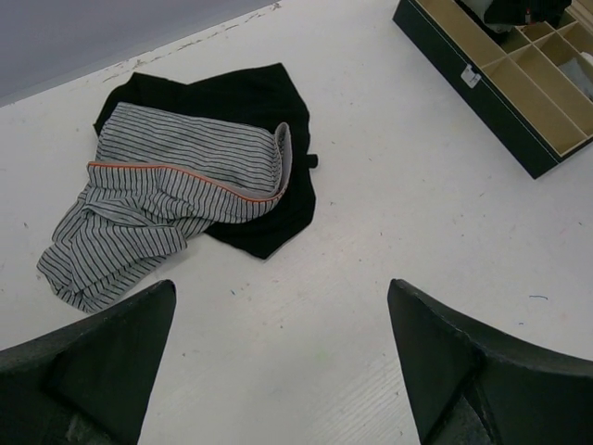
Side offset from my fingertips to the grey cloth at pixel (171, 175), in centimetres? 13.2 cm left
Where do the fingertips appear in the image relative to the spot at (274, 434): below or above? above
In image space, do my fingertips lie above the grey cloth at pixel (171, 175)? no
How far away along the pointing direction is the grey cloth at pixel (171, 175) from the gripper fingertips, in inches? approximately 8.7 in
